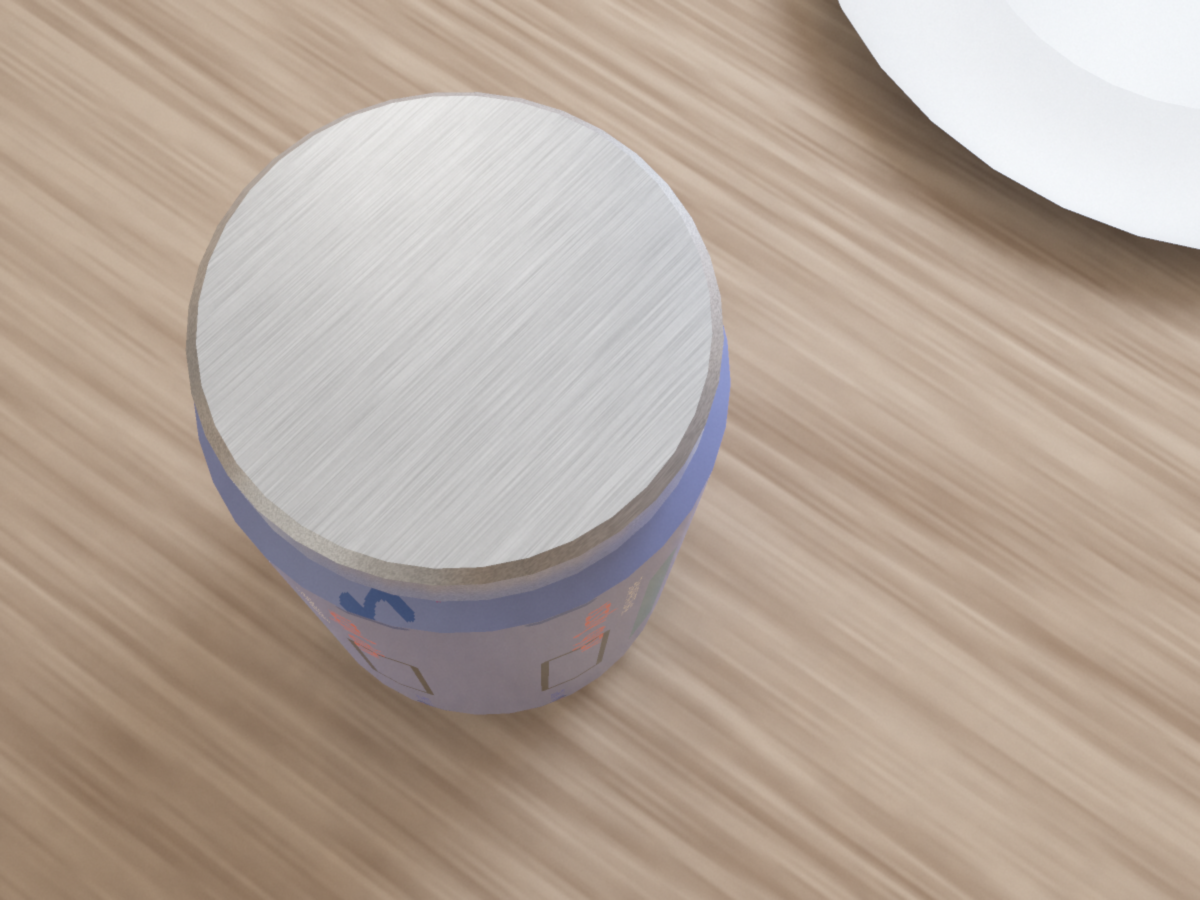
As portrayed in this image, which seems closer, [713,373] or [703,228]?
[713,373]

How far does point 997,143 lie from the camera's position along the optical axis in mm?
342

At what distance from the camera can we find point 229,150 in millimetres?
347

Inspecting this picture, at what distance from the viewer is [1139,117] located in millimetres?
354

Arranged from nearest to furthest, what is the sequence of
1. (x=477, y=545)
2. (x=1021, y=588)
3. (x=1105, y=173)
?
(x=477, y=545) → (x=1021, y=588) → (x=1105, y=173)

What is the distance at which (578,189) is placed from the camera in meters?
0.200

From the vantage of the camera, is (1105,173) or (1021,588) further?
(1105,173)

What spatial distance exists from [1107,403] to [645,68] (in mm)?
153

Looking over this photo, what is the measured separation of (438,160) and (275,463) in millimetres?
54

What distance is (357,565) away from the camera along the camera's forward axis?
18.2 cm

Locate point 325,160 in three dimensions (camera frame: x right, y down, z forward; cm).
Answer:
(-4.2, -4.4, 19.9)

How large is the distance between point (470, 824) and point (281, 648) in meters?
0.061

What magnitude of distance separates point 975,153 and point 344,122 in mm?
197

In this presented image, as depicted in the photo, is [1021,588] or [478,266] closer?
[478,266]

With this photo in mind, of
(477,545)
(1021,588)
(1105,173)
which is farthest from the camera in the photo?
(1105,173)

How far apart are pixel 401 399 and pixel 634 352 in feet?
0.114

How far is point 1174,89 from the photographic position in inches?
14.21

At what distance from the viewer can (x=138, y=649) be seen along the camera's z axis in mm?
305

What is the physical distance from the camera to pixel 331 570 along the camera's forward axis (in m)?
0.192

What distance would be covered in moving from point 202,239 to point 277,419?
171 mm

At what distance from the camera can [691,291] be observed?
0.195m

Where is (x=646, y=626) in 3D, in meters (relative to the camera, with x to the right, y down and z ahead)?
(0.011, 0.042, 0.312)

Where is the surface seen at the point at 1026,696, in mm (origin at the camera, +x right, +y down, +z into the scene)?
(102, 59, 311)
